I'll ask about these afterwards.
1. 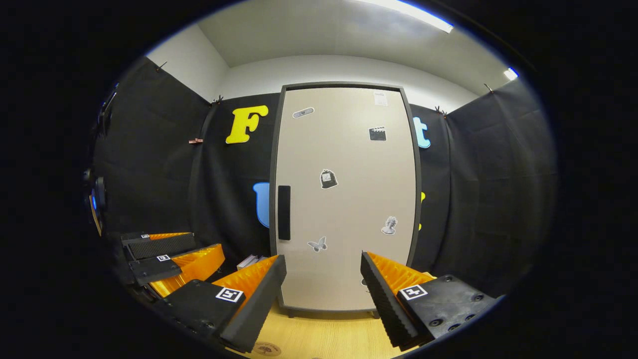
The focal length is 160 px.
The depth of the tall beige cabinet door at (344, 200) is 37.1 centimetres.
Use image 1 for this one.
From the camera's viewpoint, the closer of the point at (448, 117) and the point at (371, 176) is the point at (371, 176).
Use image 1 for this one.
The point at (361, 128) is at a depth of 37.8 centimetres.
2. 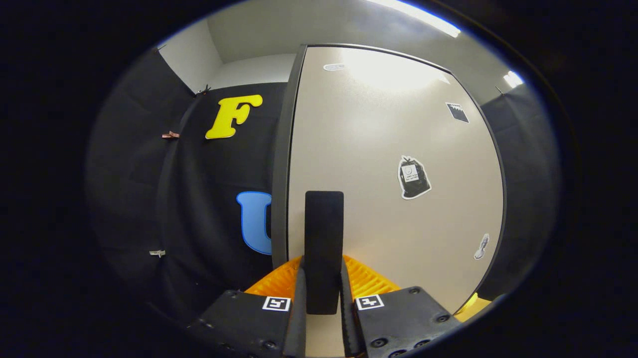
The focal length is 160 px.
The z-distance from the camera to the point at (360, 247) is 14.2 centimetres.
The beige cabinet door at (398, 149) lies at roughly 16.0 centimetres from the camera.
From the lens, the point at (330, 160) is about 16.1 centimetres away.
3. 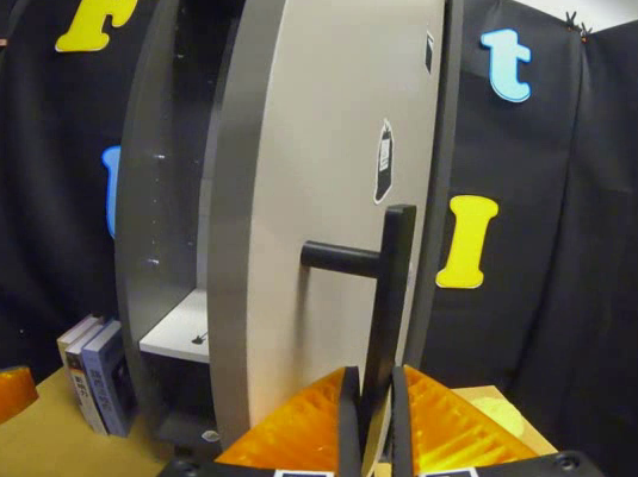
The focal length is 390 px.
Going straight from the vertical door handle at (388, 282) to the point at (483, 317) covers 107.7 centimetres.
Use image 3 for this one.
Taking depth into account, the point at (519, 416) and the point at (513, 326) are 51.1 centimetres apart.
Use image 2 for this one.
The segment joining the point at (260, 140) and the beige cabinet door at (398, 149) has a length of 62.6 centimetres.
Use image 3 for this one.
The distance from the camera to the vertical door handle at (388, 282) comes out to 11.9 centimetres.
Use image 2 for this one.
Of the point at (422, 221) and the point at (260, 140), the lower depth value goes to the point at (422, 221).
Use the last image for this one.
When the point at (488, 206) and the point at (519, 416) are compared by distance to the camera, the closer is the point at (519, 416).
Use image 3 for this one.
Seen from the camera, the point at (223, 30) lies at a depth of 59.6 centimetres.
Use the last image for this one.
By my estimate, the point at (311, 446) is 8.9 centimetres from the camera.
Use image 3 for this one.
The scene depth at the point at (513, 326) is 107.3 centimetres.
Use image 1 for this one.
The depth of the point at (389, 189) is 35.5 centimetres.
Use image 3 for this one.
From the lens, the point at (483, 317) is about 105.4 centimetres away.
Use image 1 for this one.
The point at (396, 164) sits 35.5 centimetres from the camera.
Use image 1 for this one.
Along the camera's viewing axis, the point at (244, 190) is 84.8 centimetres out.
